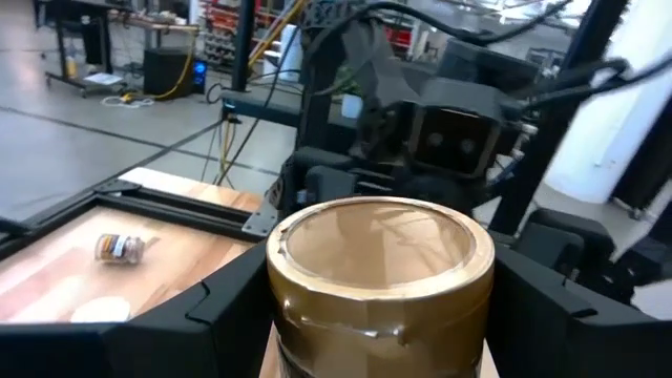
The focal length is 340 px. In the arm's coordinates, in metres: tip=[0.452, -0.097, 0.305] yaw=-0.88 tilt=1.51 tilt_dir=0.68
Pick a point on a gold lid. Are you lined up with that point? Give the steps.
Gold lid: at (364, 248)
Where the gripper would land if lowered straight down: (370, 251)
Offset right in the picture ≈ -0.006 m
Offset up in the picture ≈ -0.016 m
Picture right, in the arm's axes = (cos(yaw), sin(yaw)) = (cos(-0.88), sin(-0.88)) = (0.637, -0.771)
Picture up, in the arm's axes = (-sin(yaw), cos(yaw)) = (0.771, 0.637)
Move = offset right * picture right + offset up * picture up = -0.006 * (0.637, -0.771) + (-0.016) * (0.771, 0.637) = (-0.016, -0.006) m
Goal = tip + move = (0.452, -0.097) + (-0.016, -0.006) = (0.436, -0.103) m
Length of the move = sqrt((-0.016)^2 + (-0.006)^2) = 0.017 m
Lined up (within 0.02 m)? 0.017 < 0.02, so yes
